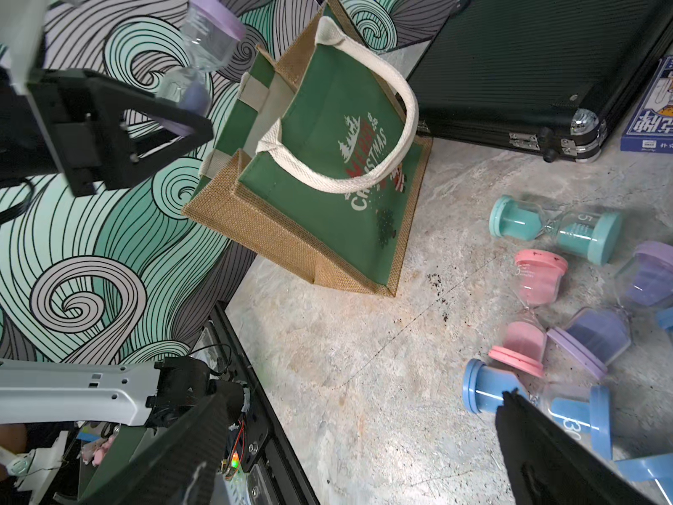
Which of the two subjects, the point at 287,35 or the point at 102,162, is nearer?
the point at 102,162

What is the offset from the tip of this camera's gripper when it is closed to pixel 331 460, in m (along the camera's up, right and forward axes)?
(-0.190, -0.012, 0.258)

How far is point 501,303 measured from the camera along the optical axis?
292 mm

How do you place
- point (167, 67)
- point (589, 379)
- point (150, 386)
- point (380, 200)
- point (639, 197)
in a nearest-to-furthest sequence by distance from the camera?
point (589, 379)
point (639, 197)
point (380, 200)
point (150, 386)
point (167, 67)

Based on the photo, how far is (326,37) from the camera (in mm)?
282

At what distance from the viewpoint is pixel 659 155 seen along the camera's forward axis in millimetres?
247

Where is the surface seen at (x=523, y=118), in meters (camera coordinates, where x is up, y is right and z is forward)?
(0.134, 0.201, 0.289)

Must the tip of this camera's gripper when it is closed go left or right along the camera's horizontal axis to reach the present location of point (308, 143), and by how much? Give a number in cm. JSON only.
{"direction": "left", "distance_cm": 3.2}

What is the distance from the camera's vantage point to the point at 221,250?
2.405 feet

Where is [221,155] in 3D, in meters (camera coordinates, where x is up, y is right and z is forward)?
(0.111, -0.140, 0.356)

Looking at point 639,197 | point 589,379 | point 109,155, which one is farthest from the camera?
point 639,197

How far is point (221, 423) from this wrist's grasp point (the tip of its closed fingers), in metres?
0.046

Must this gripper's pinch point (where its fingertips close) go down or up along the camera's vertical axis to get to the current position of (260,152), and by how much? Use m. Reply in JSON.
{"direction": "up", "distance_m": 0.132}

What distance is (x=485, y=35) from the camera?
377 millimetres

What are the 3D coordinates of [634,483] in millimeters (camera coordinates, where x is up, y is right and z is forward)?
(-152, 209, 187)

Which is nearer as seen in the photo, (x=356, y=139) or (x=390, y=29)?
(x=356, y=139)

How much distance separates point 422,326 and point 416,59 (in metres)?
0.516

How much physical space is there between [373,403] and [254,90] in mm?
414

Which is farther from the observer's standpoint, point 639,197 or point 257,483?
point 257,483

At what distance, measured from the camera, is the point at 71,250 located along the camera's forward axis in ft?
1.900

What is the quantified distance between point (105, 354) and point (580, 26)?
0.965 m

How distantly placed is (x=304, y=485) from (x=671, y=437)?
1.175 ft

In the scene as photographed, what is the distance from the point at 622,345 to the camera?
208mm

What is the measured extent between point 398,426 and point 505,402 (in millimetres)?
259

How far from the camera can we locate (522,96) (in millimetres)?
297

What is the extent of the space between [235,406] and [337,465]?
0.207 metres

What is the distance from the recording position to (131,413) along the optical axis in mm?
384
